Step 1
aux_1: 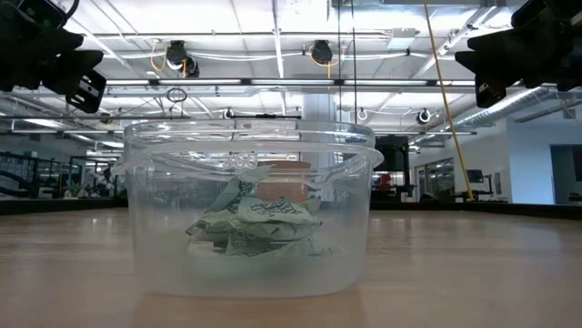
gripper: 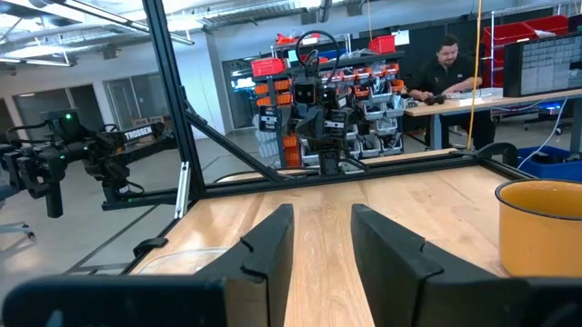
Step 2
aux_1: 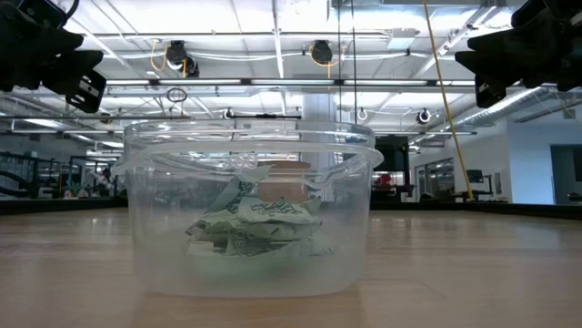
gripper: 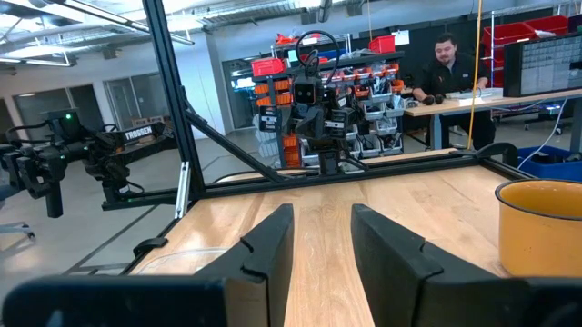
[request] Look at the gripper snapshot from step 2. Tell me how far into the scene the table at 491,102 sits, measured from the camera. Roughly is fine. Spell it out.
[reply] Two thousand two hundred ten millimetres.
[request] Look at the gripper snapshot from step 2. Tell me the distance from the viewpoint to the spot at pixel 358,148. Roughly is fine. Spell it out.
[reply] Two thousand six hundred twenty-four millimetres.
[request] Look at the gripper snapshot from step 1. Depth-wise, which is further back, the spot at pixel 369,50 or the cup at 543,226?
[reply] The spot at pixel 369,50.
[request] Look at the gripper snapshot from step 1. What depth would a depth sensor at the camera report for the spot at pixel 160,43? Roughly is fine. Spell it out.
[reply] Six hundred eighty-three millimetres.
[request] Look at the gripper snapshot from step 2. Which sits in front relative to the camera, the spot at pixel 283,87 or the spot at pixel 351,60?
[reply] The spot at pixel 351,60.
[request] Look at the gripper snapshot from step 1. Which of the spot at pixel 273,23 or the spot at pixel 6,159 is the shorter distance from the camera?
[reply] The spot at pixel 6,159.
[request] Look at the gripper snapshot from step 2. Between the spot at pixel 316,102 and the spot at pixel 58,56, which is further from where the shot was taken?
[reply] The spot at pixel 58,56.
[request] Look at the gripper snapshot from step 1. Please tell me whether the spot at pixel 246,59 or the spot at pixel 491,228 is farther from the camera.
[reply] The spot at pixel 246,59.
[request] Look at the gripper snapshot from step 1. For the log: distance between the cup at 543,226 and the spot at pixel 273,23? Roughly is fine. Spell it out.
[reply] Five thousand four hundred forty-eight millimetres.
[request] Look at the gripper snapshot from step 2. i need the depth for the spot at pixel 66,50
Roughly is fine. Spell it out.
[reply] Four thousand seven hundred ninety-eight millimetres.
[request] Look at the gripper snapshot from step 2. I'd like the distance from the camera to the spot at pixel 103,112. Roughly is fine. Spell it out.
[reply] Five thousand one hundred seventeen millimetres.
